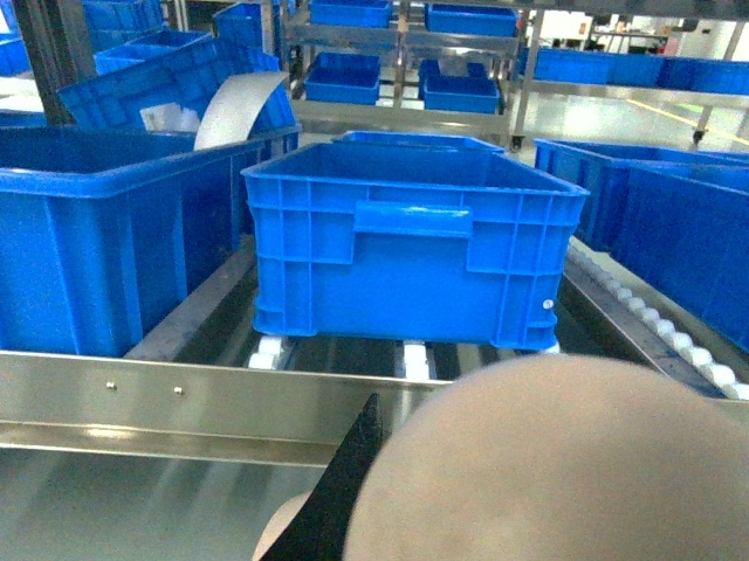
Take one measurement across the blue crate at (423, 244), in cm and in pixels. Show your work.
Actual size ≈ 28.8 cm
Edge pixels: (256, 235), (564, 252)
Size in the image = sqrt((564 - 256)^2 + (252 - 235)^2) = 308 px
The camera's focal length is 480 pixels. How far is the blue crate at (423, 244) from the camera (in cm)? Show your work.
Depth = focal length * actual size / size in the image = 480 * 28.8 / 308 = 44.9 cm
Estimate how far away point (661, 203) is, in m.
0.70
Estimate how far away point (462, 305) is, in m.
0.47
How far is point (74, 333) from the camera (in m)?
0.40
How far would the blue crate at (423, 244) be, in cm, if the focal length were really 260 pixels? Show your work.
Depth = focal length * actual size / size in the image = 260 * 28.8 / 308 = 24.3 cm
